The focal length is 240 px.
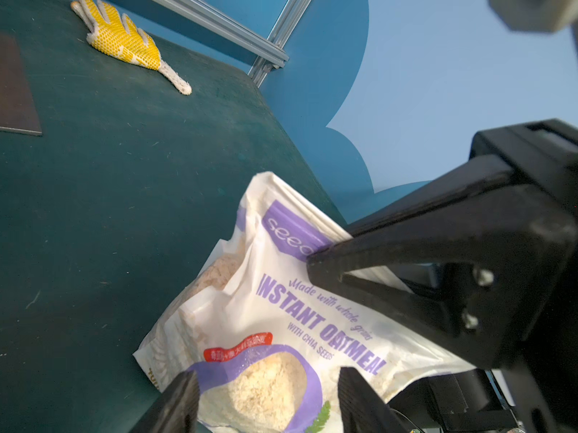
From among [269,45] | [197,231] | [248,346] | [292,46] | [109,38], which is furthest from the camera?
[292,46]

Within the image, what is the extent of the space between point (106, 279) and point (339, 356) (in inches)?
8.09

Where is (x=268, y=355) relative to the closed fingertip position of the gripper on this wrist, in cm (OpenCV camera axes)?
(-0.3, 0.9, 2.6)

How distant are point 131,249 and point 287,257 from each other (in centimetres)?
19.7

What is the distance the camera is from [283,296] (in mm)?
117

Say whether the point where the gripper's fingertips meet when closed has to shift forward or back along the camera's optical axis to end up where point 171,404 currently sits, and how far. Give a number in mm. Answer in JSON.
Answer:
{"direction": "back", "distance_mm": 24}

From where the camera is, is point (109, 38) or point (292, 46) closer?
point (109, 38)

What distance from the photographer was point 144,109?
13.37 inches

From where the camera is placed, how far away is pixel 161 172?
0.302 meters

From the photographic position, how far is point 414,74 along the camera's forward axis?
1.775 feet

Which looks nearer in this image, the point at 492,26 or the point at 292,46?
the point at 492,26

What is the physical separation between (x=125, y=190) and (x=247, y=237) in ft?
0.723

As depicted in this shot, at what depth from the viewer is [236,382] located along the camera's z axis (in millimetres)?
114

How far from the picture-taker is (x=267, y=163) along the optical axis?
490mm

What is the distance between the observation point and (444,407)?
0.952 feet

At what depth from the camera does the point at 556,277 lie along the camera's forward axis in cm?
7.0

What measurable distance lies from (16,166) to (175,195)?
140mm

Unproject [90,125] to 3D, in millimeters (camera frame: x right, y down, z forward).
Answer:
(-231, -99, 270)

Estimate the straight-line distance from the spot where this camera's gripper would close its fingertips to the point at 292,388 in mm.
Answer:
41

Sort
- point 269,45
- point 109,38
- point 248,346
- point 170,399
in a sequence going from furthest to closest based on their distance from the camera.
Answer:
point 269,45 > point 109,38 > point 248,346 > point 170,399

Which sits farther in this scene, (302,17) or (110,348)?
(302,17)

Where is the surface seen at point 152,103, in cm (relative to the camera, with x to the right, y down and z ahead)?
(-20.6, -15.8, 35.8)

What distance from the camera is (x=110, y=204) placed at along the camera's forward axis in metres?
0.237

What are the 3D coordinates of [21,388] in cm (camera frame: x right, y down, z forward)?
(-17.6, 10.5, 13.7)

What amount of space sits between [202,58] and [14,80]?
0.361 m

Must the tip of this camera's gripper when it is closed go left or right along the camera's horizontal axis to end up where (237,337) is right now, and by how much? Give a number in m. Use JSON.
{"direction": "left", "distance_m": 0.018}

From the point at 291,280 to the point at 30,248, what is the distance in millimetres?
218
